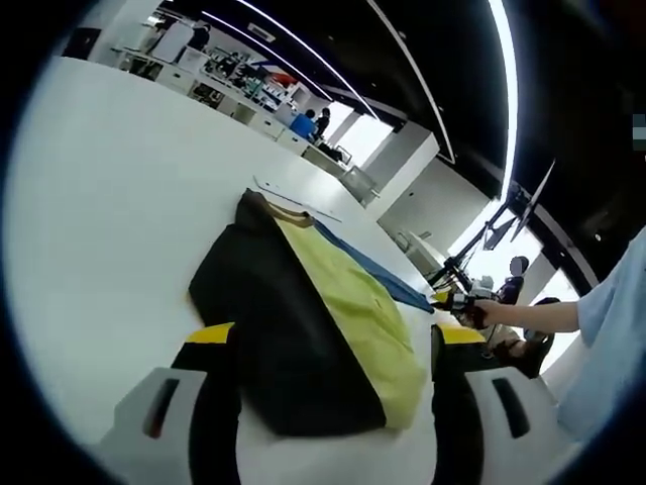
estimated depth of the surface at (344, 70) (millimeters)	3811
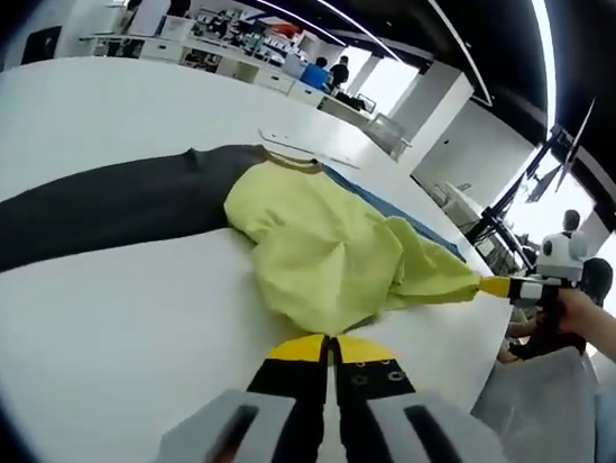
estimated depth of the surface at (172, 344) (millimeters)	128
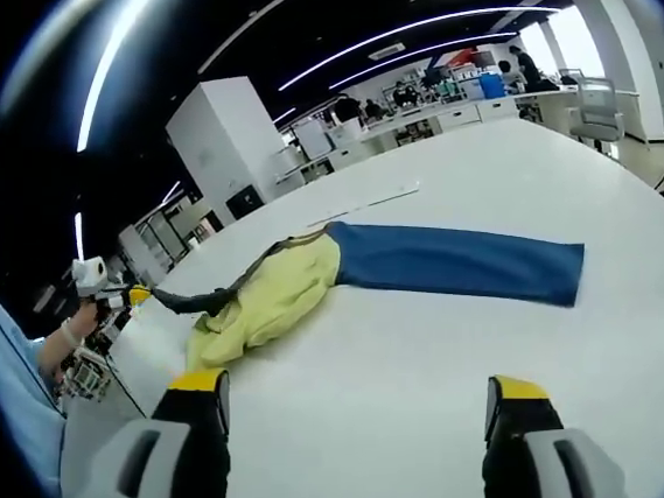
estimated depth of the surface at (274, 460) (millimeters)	153
